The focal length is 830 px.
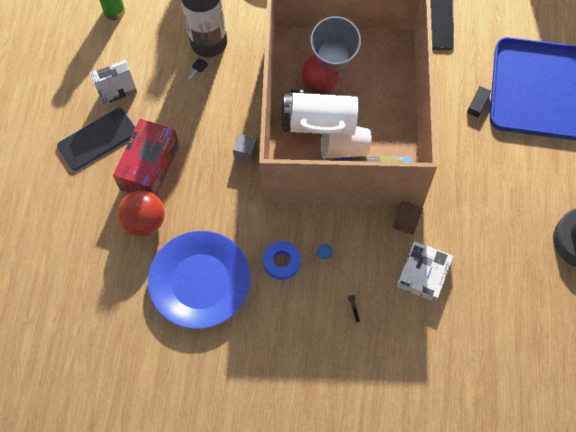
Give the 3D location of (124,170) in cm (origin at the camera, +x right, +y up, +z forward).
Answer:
(-29.9, 8.3, 151.5)

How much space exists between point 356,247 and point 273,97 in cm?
35.2

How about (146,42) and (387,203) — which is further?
(146,42)

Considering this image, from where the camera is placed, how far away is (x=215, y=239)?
1.513 metres

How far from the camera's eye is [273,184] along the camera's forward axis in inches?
58.37

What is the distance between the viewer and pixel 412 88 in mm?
1647

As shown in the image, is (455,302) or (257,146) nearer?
(455,302)

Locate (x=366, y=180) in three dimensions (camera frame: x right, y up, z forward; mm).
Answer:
(138, 63, 1453)

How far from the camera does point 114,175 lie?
1.512 m

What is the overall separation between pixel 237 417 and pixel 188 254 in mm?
307

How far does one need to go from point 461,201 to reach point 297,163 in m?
0.352

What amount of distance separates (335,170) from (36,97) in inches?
25.49

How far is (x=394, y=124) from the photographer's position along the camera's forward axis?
161.6 cm

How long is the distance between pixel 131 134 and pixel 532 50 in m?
0.820

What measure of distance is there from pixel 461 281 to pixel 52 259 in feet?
2.446

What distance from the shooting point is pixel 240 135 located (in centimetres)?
157.3

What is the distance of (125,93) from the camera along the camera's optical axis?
1.639 m

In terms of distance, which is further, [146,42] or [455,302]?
[146,42]

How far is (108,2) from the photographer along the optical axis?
1.665 meters

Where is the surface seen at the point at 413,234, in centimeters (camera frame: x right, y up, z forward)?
(23.1, -3.4, 152.7)

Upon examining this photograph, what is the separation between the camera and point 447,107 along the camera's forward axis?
1.633 meters
